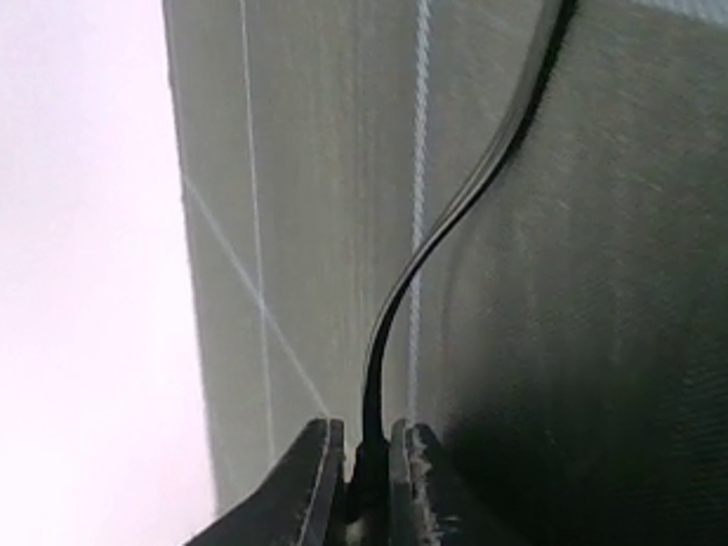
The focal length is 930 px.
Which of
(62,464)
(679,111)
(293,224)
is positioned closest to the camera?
(679,111)

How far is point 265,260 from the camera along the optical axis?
0.245m

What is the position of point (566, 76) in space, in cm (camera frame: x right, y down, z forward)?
(2.1, -2.0, 9.7)

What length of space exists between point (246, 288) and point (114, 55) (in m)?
0.151

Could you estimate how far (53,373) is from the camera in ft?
1.408

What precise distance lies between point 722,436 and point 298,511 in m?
0.048

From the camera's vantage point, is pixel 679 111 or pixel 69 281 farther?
pixel 69 281

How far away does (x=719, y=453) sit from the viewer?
82mm

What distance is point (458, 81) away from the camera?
0.121 metres

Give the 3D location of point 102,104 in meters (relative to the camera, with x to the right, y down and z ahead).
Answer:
(-0.107, -0.068, 0.384)

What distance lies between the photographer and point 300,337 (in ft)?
0.739

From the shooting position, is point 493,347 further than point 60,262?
No

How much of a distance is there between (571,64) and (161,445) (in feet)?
1.333

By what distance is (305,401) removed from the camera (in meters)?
0.231

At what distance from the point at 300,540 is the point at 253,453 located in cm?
22.3

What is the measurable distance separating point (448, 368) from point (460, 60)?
0.151ft

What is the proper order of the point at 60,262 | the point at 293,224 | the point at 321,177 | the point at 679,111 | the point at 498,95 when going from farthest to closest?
the point at 60,262 > the point at 293,224 > the point at 321,177 > the point at 498,95 > the point at 679,111

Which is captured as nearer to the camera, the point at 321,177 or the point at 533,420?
the point at 533,420

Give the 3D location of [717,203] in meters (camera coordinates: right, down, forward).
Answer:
(0.030, -0.006, 0.078)

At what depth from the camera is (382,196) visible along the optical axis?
0.154 metres

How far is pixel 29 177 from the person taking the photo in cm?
38.7

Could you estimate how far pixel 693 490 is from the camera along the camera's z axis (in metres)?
0.087
